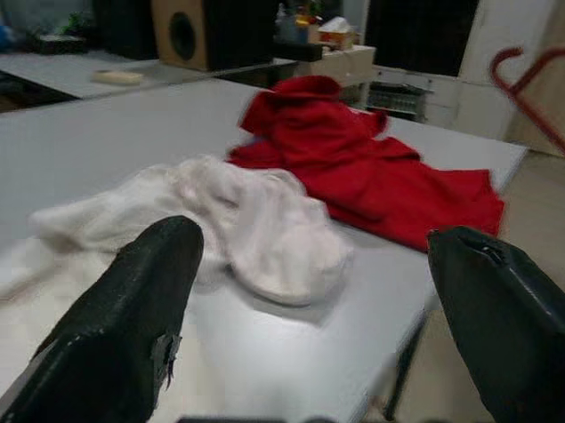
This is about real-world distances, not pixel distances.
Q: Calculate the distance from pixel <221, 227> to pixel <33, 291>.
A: approx. 5.1 inches
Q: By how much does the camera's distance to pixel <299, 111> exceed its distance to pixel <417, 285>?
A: approx. 6.1 inches
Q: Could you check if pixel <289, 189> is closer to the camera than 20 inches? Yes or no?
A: yes
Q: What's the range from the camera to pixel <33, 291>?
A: approx. 9.0 inches
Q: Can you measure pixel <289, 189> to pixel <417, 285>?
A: approx. 5.3 inches
